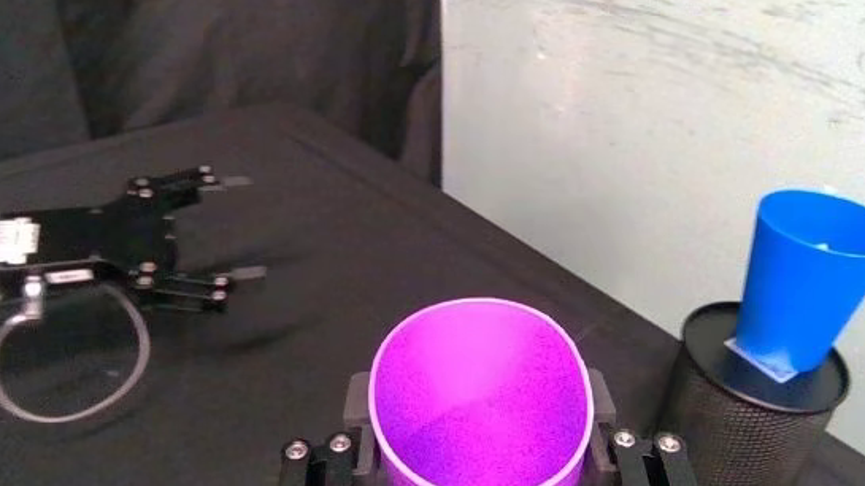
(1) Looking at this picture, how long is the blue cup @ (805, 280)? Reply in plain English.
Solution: My estimate is 0.098 m.
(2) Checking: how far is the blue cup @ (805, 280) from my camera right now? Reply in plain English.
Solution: About 0.295 m from the camera.
